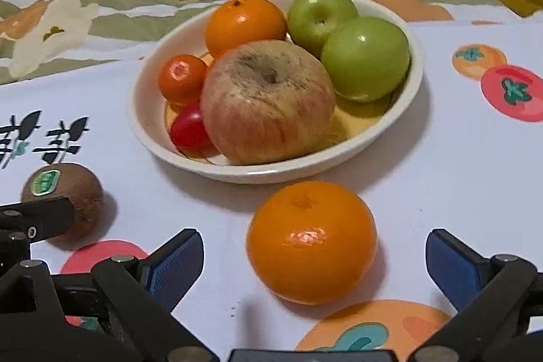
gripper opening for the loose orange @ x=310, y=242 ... 5.6 cm
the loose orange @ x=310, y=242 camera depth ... 17.0 cm
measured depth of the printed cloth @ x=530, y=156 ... 23.8 cm
